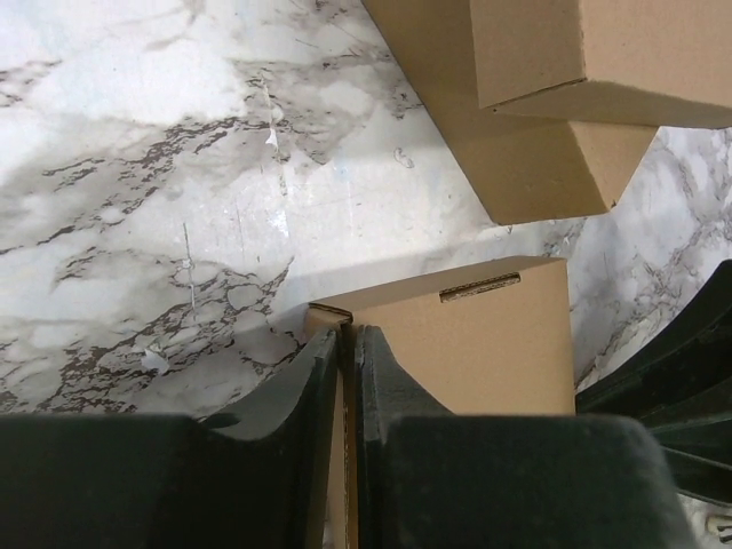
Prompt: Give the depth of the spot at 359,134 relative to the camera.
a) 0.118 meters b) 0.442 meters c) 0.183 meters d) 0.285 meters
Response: c

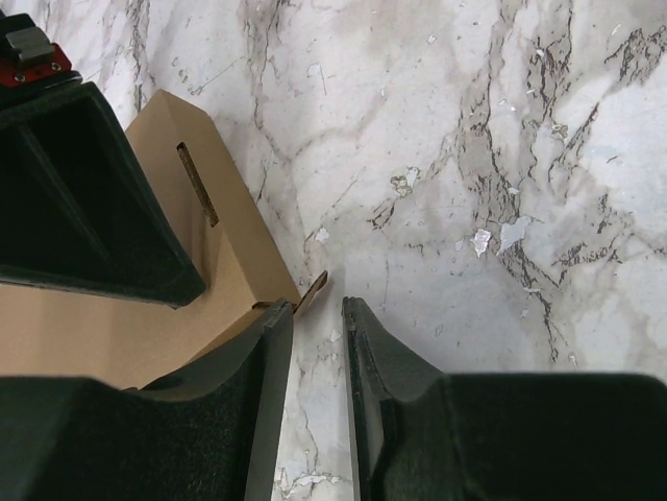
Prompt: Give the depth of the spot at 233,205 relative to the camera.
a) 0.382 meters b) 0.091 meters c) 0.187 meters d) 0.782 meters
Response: c

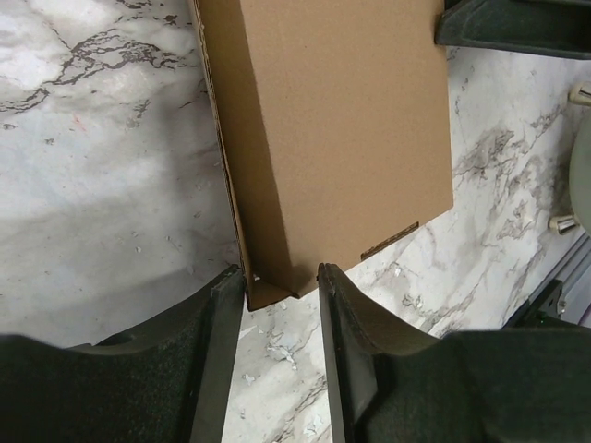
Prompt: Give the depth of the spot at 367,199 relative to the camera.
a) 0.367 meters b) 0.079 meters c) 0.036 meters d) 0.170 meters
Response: d

